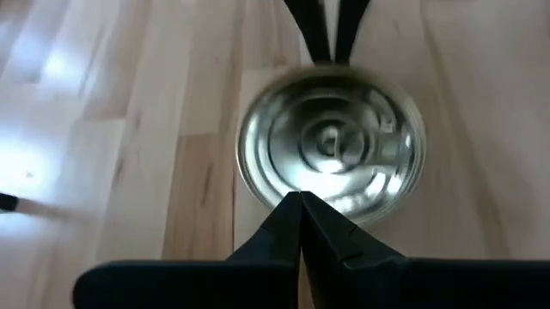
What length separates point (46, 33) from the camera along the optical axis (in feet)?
0.863

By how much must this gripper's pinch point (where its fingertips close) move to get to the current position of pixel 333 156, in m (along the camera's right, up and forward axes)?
(0.017, 0.019, 0.024)

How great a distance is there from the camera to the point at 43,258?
174 mm

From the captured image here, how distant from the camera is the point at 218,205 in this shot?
17.1cm

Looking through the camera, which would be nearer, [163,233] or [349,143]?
[349,143]

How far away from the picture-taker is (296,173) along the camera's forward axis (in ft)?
0.439

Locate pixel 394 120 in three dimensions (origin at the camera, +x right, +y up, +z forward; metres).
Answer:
(0.056, 0.017, 0.131)

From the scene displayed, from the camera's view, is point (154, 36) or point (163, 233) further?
point (154, 36)

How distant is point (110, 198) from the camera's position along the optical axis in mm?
184

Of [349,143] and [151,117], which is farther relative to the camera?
[151,117]

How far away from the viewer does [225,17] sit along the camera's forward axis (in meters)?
0.235

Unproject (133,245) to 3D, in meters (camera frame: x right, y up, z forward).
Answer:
(-0.087, -0.054, 0.169)

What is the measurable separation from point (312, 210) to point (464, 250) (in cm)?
10.7

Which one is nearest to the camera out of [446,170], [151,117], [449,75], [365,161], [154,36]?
[365,161]

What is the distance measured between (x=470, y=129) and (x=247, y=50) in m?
0.163

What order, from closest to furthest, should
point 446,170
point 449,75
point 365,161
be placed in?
1. point 365,161
2. point 446,170
3. point 449,75

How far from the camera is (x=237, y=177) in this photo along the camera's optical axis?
17.6 cm

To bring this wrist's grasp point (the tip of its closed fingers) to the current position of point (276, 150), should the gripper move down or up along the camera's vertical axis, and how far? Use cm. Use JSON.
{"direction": "up", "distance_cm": 2.2}

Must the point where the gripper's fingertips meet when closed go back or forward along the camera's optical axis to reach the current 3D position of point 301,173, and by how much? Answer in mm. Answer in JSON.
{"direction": "forward", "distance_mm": 24}

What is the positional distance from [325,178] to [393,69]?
108 millimetres

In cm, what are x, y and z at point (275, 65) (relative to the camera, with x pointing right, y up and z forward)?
(-0.1, 6.8, 20.7)

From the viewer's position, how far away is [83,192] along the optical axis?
0.188 metres

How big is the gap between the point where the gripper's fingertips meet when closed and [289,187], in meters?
0.023

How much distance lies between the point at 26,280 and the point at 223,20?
230 millimetres

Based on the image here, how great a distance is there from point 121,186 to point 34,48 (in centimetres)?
18.6

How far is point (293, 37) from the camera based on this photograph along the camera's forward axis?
0.705 ft

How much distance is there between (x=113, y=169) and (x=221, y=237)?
94 millimetres
